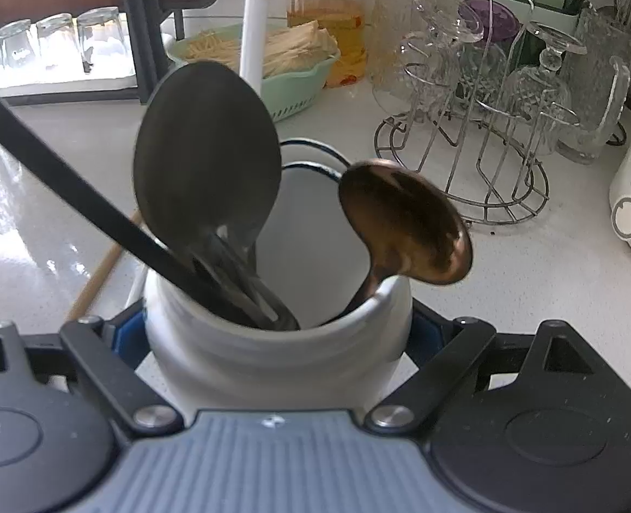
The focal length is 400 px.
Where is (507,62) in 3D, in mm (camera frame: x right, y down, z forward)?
(166, -155, 282)

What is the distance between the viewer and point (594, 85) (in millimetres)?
276

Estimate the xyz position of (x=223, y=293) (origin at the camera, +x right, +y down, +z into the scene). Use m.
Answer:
(-0.018, 0.008, 0.079)

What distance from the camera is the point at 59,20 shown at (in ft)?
1.110

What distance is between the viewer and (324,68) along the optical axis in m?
0.329

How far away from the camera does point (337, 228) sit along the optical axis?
8.8 centimetres

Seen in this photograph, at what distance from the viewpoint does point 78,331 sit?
7.6 cm

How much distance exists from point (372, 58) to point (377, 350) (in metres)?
0.411

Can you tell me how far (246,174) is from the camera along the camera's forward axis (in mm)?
81

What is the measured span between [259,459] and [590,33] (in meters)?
0.440

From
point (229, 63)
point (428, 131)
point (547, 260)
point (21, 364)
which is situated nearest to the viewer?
point (21, 364)

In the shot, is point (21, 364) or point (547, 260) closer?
point (21, 364)

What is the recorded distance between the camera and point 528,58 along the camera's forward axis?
0.292 metres

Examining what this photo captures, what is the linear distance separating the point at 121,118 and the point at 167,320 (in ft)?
1.136

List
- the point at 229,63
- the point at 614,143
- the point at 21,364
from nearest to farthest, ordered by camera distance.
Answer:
the point at 21,364
the point at 229,63
the point at 614,143

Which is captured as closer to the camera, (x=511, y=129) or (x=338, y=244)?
(x=338, y=244)

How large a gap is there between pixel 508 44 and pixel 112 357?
34.2cm

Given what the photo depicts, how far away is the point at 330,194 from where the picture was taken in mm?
88

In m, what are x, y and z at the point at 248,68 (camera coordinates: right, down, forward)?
(-0.018, -0.051, 0.100)

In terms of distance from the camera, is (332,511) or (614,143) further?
(614,143)

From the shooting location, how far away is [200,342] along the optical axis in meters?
0.079

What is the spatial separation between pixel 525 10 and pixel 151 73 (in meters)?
0.399

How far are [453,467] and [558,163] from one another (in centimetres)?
41.5
